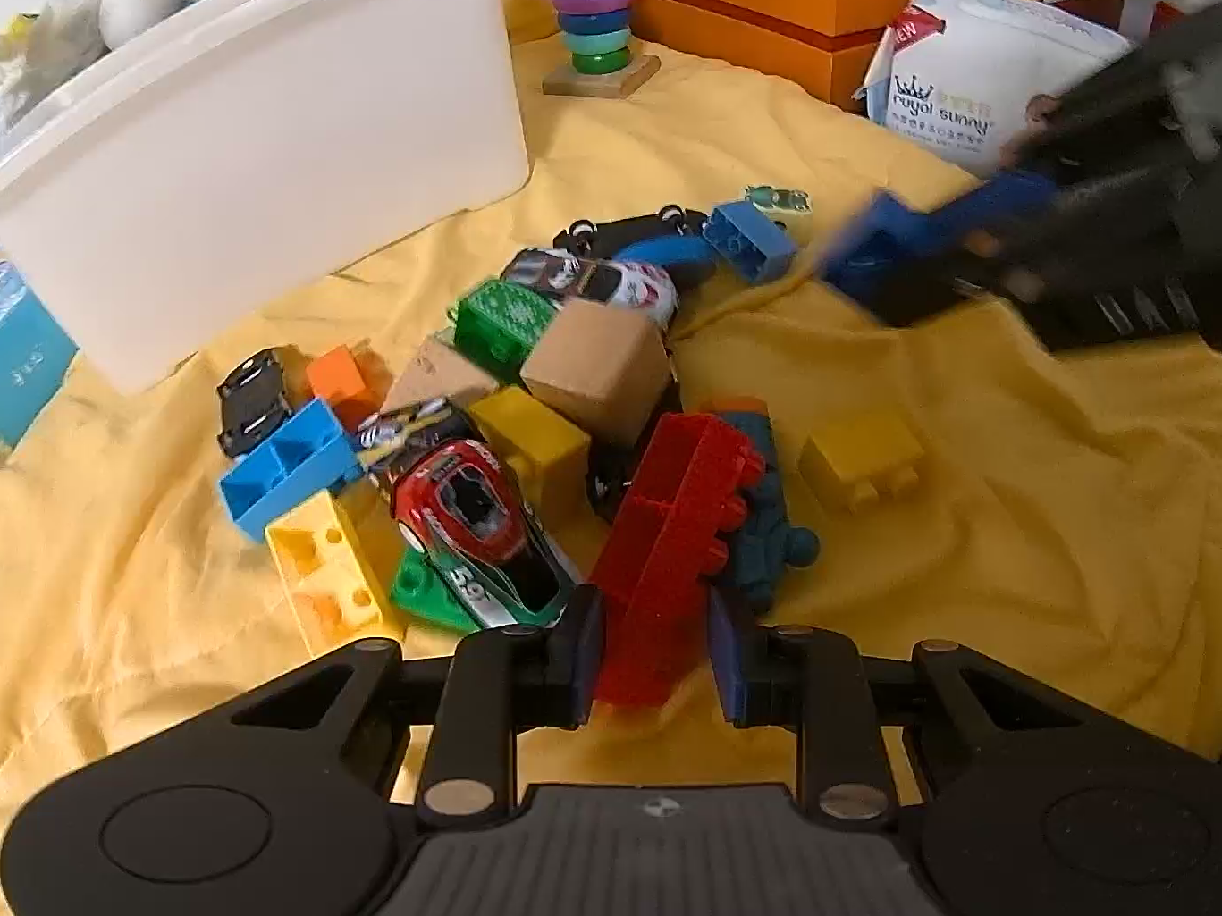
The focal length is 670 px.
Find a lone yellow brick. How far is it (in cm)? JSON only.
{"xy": [862, 459], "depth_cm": 18.6}
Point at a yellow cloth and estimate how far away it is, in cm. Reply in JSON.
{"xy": [1014, 531], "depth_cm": 18.0}
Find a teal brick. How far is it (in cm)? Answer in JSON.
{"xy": [763, 522], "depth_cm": 17.8}
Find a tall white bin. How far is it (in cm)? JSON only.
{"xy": [254, 129], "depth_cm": 20.9}
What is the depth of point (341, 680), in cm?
8.7
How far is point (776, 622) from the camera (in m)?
0.17
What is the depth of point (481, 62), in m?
0.25
